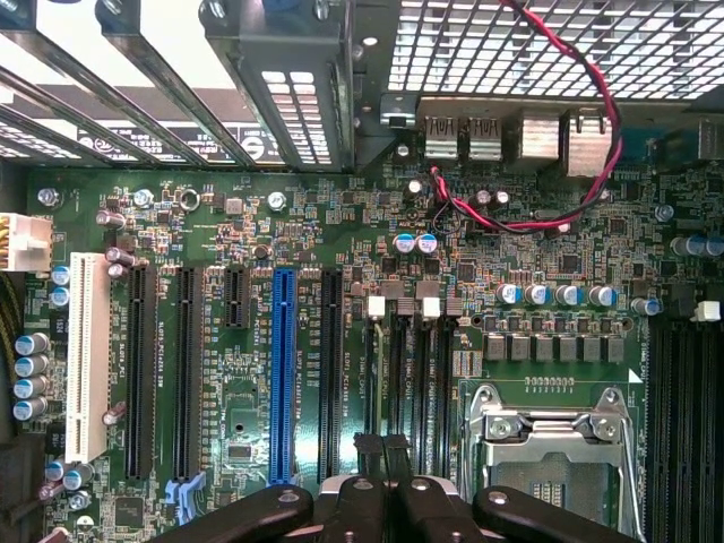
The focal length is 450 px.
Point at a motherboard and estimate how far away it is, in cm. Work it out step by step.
Location: (273, 317)
Edges: (45, 355), (648, 346)
Size in the image = √((648 - 45)² + (355 - 346)²) = 603 px
Real size ≈ 26.6 cm
Distance from the camera = focal length · real size / size in the image = 450 · 26.6 / 603 = 19.9 cm
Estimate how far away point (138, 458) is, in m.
0.187
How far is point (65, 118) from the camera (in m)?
0.138
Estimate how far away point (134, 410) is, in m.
0.189
